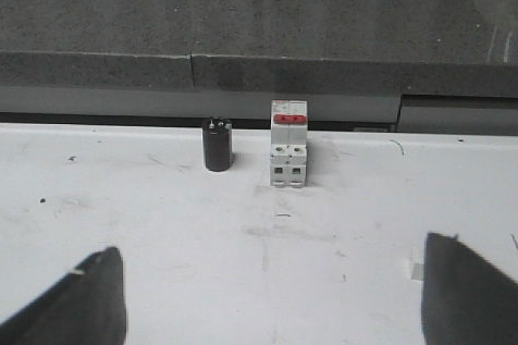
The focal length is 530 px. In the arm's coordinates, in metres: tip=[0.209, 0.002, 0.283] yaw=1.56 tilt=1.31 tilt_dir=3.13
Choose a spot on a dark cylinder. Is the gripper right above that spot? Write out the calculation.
Dark cylinder: at (217, 127)
Where the gripper would land: below the image
Error right in the image ≈ -0.059 m
Error up in the image ≈ 0.363 m
Image right, in the arm's axes = (cos(yaw), sin(yaw)) = (cos(1.56), sin(1.56)) = (0.011, 1.000)
Image up, in the arm's axes = (-sin(yaw), cos(yaw)) = (-1.000, 0.011)
Move = error right × image right + error up × image up = -0.059 × (0.011, 1.000) + 0.363 × (-1.000, 0.011) = (-0.364, -0.055) m
Target = tip + move = (0.209, 0.002) + (-0.364, -0.055) = (-0.155, -0.053) m
Length of the move = √((-0.364)² + (-0.055)²) = 0.368 m
Lined up (within 0.02 m)? 0.368 ≥ 0.02, so no
